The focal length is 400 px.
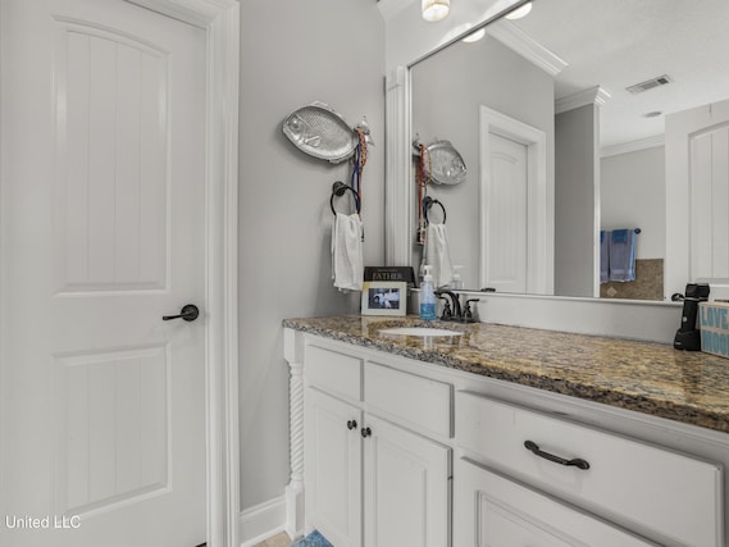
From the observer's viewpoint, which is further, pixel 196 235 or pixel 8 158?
pixel 196 235

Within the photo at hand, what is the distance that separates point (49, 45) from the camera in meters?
1.34

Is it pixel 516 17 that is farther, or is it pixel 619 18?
pixel 516 17

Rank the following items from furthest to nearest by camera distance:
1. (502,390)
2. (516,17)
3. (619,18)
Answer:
1. (516,17)
2. (619,18)
3. (502,390)

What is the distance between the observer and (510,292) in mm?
1596

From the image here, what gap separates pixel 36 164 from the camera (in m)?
1.33

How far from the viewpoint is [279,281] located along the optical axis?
68.7 inches

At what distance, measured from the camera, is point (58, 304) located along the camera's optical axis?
135cm

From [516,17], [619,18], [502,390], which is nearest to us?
[502,390]

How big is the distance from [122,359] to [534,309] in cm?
151

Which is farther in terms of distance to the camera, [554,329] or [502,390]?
[554,329]

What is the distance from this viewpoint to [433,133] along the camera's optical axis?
190 centimetres

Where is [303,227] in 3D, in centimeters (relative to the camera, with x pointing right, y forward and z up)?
(-27, 181, 21)

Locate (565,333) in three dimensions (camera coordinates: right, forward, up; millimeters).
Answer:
(694, 1363, -207)

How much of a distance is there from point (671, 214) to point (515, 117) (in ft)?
2.30

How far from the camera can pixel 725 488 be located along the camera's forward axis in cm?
61

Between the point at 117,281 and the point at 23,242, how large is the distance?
277mm

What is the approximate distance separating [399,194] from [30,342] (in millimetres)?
1546

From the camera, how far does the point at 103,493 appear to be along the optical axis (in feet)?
4.69

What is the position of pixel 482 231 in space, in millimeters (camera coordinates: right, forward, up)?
(511, 1723, 183)

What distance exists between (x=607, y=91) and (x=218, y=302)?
158 centimetres

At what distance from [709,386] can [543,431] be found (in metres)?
0.31

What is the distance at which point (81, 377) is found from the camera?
4.57 ft
